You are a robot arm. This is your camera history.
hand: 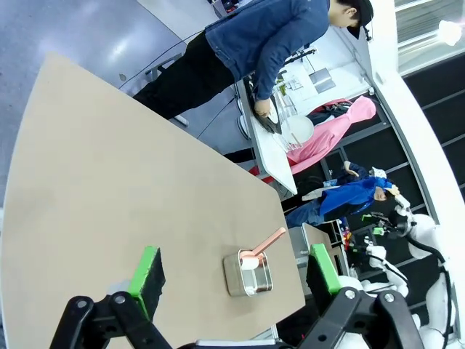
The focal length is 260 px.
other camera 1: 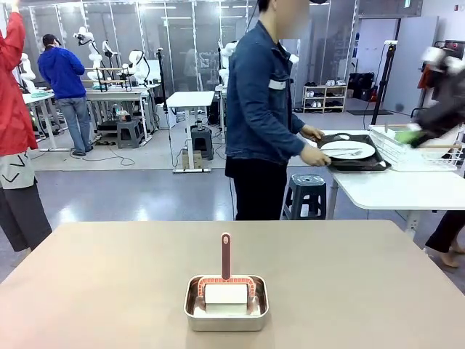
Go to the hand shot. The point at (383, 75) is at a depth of 13 ft.
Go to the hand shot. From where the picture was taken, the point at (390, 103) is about 13 ft away.
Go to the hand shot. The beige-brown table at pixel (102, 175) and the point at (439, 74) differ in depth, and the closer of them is the beige-brown table at pixel (102, 175).
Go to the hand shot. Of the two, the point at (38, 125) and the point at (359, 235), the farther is the point at (359, 235).
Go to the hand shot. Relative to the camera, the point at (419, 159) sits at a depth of 11 ft.
